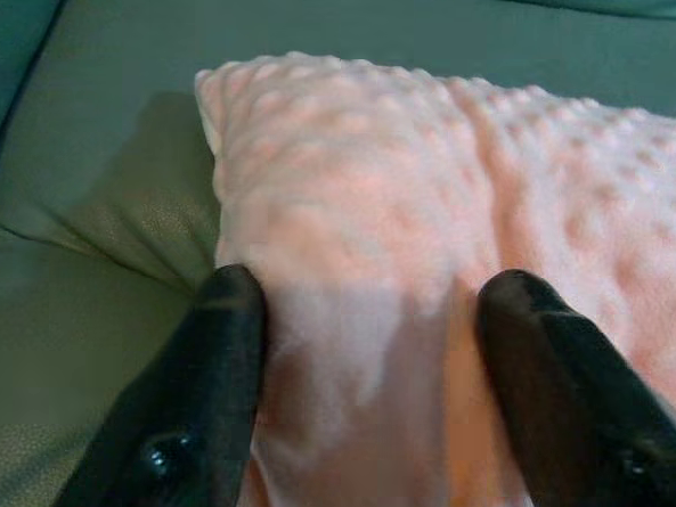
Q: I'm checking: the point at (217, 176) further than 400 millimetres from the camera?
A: no
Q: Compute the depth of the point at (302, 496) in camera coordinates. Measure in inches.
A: Estimated at 3.3 inches.
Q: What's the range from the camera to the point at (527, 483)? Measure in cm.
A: Depth: 7.5 centimetres.
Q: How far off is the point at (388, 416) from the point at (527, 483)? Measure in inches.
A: Just about 1.0 inches.
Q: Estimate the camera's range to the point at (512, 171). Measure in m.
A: I'd say 0.138 metres.
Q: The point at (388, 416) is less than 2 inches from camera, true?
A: no
